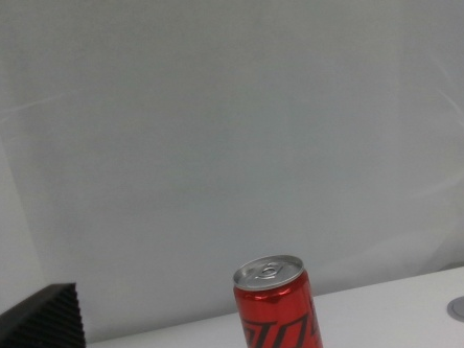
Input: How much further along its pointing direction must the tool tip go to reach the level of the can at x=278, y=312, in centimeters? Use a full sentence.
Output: Only counting the approach direction, the can at x=278, y=312 is forward of the fingertip plane by 15.8 centimeters.
